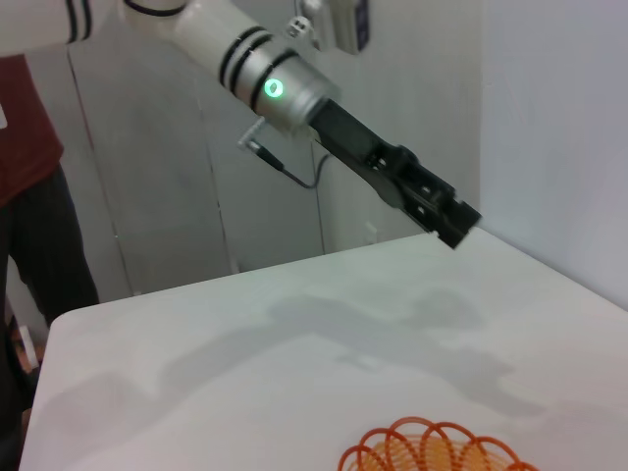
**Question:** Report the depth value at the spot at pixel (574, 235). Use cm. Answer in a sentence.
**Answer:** In camera coordinates, the spot at pixel (574, 235) has a depth of 69.9 cm.

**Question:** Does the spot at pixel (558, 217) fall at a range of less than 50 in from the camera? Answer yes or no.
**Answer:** Yes

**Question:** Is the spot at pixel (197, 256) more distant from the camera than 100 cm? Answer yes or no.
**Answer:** Yes

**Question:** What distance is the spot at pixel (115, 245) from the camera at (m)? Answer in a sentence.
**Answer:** The spot at pixel (115, 245) lies at roughly 1.940 m from the camera.

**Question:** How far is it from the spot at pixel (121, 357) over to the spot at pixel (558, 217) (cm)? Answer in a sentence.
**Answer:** In the real scene, the spot at pixel (121, 357) and the spot at pixel (558, 217) are separated by 52.9 cm, point to point.

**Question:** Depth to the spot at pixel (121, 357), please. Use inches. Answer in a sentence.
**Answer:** The depth of the spot at pixel (121, 357) is 25.1 in.

